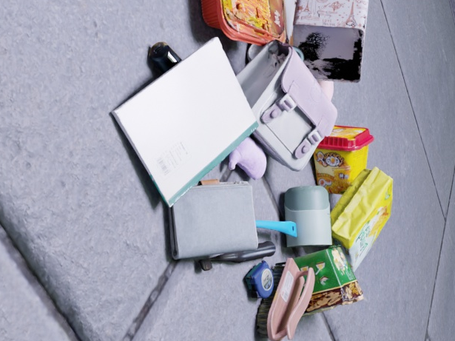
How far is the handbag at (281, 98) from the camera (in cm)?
112.6
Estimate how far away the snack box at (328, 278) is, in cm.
123.3
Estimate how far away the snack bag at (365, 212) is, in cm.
135.6
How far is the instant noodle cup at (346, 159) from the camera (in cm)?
138.5
